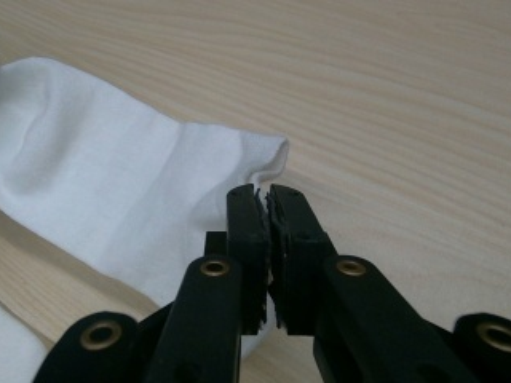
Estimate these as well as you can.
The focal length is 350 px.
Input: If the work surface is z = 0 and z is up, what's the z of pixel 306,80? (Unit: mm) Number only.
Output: 0
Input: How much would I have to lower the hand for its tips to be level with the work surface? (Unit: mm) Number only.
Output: 59
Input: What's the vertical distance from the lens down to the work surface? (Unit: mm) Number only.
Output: 161
